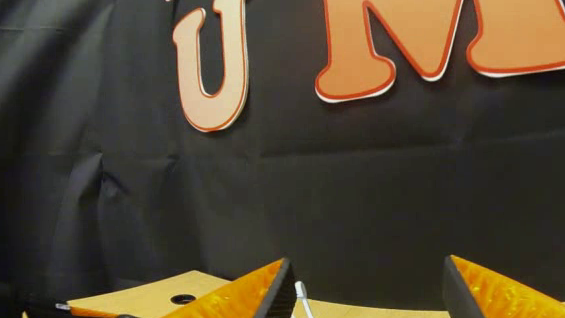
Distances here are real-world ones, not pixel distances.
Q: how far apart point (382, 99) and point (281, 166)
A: 20.8 centimetres
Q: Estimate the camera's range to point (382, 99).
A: 38.0 centimetres
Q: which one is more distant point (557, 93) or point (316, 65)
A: point (316, 65)
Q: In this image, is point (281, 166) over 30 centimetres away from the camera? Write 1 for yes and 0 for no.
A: 1
